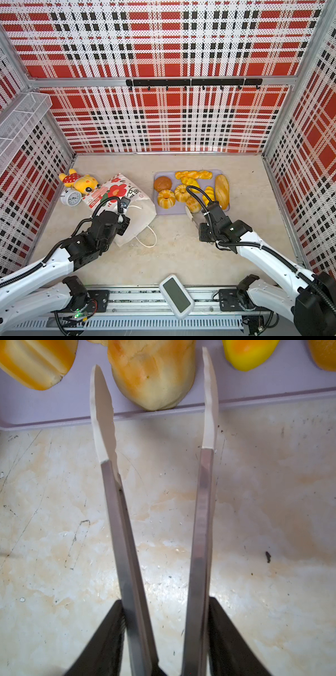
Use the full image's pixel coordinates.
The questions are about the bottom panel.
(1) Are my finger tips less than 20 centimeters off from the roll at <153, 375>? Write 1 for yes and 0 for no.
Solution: 1
